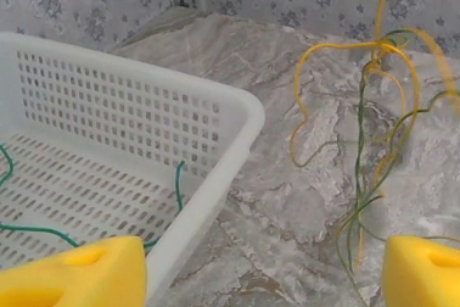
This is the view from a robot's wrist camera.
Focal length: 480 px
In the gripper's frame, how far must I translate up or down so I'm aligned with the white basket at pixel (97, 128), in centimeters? 17.7 cm down
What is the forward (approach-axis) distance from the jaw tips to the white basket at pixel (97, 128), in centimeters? 34.5 cm
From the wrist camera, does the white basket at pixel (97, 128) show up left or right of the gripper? left
